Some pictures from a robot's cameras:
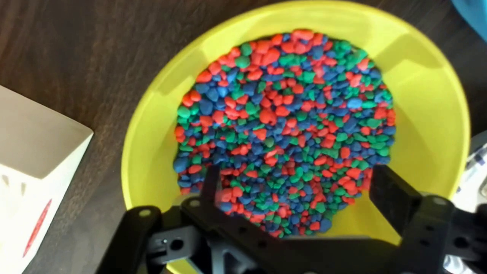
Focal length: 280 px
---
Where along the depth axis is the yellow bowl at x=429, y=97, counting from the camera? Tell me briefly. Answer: Approximately 0.133 meters.
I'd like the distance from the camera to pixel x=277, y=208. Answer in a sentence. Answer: It's about 0.191 meters away.
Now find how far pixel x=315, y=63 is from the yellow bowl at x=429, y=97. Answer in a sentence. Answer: It's about 0.056 meters.
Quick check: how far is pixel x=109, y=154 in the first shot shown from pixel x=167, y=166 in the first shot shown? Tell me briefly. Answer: Just about 0.060 meters.
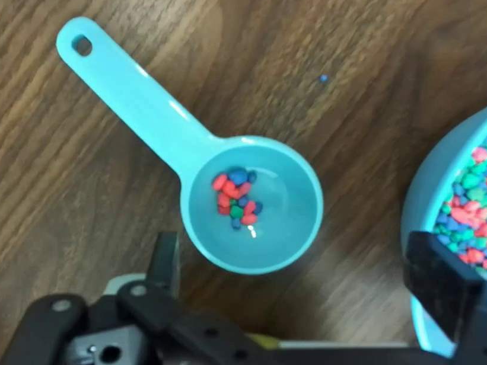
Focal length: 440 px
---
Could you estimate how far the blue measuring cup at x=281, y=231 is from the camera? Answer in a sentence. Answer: It's 0.216 meters away.
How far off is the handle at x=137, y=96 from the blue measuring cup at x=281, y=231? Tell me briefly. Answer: Straight line: 0.095 meters.
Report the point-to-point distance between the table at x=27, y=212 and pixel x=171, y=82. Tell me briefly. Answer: roughly 0.097 meters
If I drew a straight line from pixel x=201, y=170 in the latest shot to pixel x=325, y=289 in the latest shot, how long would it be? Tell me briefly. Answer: Roughly 0.106 meters in a straight line.
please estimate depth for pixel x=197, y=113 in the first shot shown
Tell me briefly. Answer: Looks like 0.155 meters.
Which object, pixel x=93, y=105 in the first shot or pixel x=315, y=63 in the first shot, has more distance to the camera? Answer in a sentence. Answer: Pixel x=93, y=105 in the first shot is farther.
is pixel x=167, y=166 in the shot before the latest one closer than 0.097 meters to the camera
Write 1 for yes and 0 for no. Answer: 0
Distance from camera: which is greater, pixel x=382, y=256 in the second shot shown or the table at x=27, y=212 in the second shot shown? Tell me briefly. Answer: Probably pixel x=382, y=256 in the second shot shown.
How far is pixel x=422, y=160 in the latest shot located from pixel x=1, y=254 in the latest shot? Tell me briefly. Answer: roughly 0.224 meters
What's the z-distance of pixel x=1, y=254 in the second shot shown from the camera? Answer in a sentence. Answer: Its depth is about 0.214 meters.
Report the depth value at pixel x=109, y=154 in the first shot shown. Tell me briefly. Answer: Close to 0.204 meters.
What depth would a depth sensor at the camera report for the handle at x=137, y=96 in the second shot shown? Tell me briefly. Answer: 0.200 meters, roughly.
